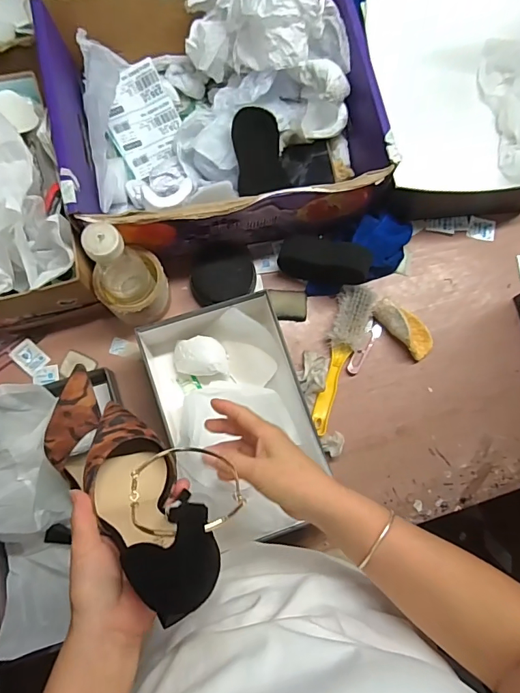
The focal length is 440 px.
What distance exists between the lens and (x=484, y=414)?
2.055 feet

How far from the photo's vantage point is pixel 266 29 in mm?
562

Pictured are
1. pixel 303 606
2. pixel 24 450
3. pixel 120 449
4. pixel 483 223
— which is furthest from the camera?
pixel 483 223

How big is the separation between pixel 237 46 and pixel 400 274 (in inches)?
15.02

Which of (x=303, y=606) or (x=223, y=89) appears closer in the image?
(x=303, y=606)

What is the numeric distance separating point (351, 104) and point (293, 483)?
53.2 centimetres

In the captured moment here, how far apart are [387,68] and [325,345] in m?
0.49

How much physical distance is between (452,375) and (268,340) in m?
0.29

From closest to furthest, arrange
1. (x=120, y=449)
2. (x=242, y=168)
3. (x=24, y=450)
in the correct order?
(x=120, y=449) < (x=24, y=450) < (x=242, y=168)

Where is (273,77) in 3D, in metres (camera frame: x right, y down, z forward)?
(0.020, -0.350, 0.602)

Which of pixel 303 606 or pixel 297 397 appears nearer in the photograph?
pixel 303 606

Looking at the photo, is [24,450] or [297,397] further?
[297,397]

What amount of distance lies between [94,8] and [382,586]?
0.77 meters

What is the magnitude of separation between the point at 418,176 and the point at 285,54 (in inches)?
12.65

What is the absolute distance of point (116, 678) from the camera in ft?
1.00

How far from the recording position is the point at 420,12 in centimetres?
70.1

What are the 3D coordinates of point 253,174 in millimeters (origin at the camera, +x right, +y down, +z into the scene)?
(-7, -230, 612)

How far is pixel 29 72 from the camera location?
1.979 feet

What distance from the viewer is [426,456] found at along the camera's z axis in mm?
617

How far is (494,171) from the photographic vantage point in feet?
2.18

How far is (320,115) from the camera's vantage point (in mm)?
660

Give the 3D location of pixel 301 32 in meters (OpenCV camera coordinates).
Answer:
(0.053, -0.379, 0.561)

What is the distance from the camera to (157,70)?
66.5 cm
